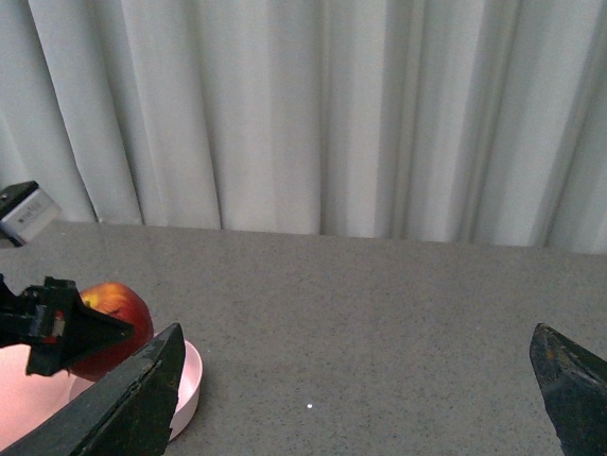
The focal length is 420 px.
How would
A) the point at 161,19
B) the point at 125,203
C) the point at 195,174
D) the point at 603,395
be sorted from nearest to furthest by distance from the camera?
1. the point at 603,395
2. the point at 161,19
3. the point at 195,174
4. the point at 125,203

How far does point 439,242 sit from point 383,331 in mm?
245

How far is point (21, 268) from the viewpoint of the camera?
2.129 ft

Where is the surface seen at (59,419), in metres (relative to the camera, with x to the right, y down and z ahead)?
(-0.040, 0.031, 0.069)

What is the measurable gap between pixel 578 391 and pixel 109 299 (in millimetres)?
339

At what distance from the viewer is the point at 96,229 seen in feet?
2.474

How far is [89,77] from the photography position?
0.620 metres

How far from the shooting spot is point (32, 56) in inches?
24.58

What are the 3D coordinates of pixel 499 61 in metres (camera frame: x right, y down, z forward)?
(0.281, -0.239, 0.601)

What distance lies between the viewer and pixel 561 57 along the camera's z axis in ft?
1.829

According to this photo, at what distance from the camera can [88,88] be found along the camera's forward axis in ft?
2.054

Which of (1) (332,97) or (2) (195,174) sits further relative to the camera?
(2) (195,174)

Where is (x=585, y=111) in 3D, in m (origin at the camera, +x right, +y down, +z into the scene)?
(0.416, -0.172, 0.612)

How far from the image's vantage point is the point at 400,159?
68.6 centimetres

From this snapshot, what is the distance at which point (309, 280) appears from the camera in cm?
60.8

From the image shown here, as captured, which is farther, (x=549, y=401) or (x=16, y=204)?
(x=16, y=204)

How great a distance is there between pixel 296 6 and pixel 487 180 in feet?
1.326

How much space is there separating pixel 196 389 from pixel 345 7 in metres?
0.502

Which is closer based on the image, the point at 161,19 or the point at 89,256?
the point at 161,19

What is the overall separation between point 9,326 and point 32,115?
0.523 m

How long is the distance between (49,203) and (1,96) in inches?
19.47

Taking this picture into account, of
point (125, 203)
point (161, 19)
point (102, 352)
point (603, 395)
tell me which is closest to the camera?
point (603, 395)

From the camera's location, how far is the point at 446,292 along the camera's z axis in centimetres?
57.8
